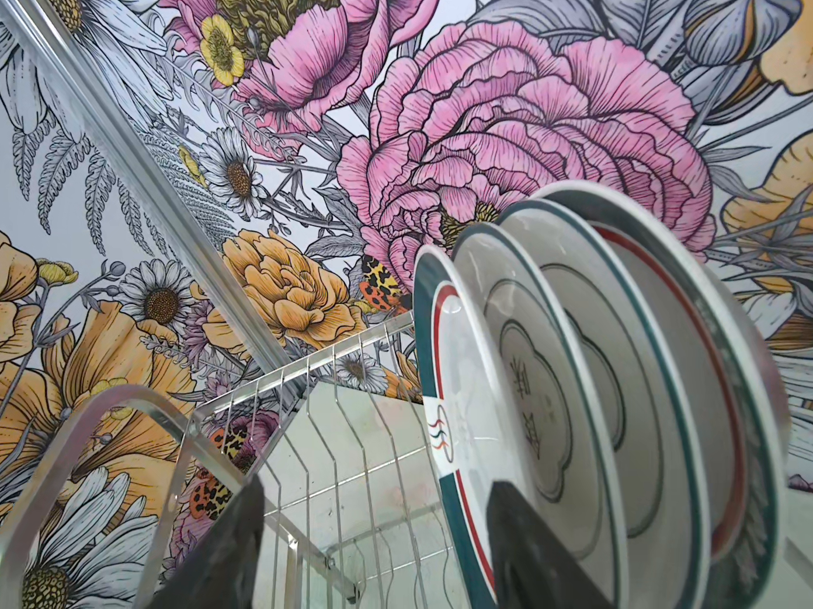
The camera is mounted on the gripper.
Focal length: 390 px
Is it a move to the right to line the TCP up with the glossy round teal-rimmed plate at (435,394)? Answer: Yes.
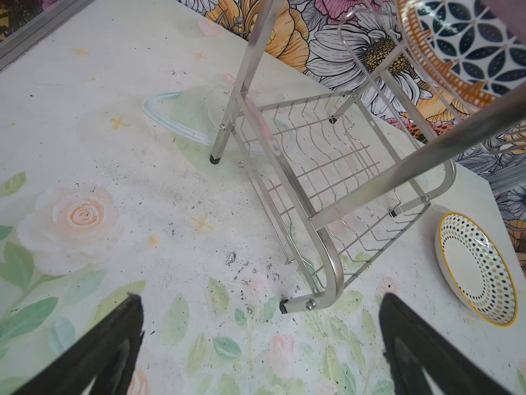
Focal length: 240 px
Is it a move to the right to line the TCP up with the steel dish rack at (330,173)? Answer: Yes.
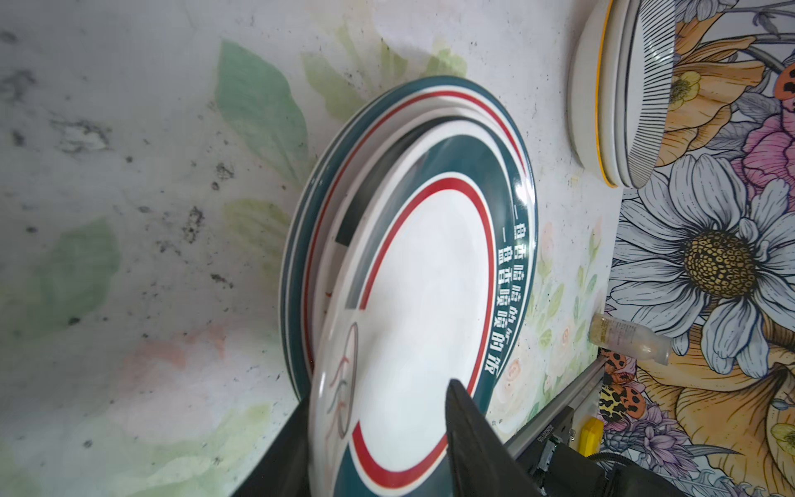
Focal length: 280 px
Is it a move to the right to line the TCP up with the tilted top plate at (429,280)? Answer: Yes.
